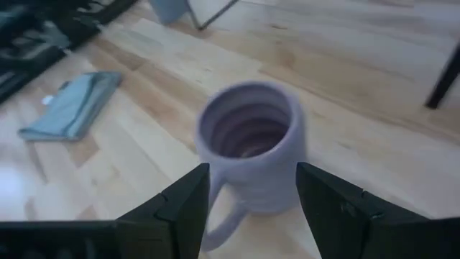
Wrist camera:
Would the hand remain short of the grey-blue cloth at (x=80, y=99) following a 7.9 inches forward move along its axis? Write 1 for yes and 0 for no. 1
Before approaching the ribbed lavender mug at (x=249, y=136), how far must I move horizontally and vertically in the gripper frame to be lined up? Right: 0.008 meters and down: 0.030 meters
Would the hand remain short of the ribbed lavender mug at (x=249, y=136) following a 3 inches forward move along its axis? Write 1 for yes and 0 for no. 1
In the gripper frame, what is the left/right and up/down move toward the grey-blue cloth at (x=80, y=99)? Left: 0.284 meters and down: 0.041 meters
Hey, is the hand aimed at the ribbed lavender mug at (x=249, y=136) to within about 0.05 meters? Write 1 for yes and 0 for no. 1
